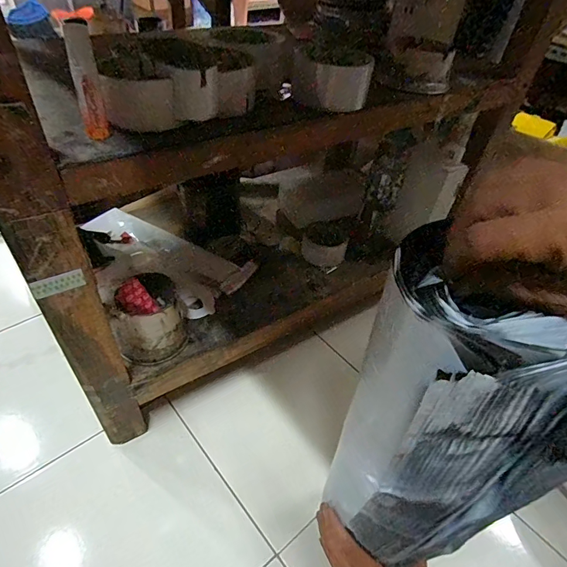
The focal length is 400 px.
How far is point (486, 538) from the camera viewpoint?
562 mm

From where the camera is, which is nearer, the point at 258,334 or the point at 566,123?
the point at 258,334

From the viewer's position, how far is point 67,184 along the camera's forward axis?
330 mm

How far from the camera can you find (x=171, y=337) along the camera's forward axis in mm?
549

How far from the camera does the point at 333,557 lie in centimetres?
45.1

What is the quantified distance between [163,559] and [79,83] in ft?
1.833

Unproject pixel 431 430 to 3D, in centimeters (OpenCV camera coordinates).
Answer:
(8.7, 8.6, 23.4)

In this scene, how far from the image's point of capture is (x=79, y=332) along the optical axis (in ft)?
1.411

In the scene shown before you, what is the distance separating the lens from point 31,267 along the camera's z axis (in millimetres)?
352

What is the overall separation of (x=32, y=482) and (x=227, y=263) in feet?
1.424

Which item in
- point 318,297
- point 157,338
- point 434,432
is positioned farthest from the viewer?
point 318,297

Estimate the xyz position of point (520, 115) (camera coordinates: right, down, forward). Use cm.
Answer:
(74.3, -52.6, 124.8)

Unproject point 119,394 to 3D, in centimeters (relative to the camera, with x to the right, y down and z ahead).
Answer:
(-21.5, 14.6, 52.3)

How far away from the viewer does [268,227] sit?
772 mm

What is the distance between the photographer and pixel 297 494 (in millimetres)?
598

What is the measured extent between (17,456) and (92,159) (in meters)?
0.563

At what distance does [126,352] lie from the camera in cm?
54.4

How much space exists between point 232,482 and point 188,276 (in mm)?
332

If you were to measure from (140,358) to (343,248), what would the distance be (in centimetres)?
39.5

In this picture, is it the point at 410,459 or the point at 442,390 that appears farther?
the point at 410,459

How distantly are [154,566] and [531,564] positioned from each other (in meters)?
0.506

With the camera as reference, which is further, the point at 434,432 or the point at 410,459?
the point at 410,459

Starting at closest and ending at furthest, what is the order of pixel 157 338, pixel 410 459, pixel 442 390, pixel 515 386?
1. pixel 515 386
2. pixel 442 390
3. pixel 410 459
4. pixel 157 338
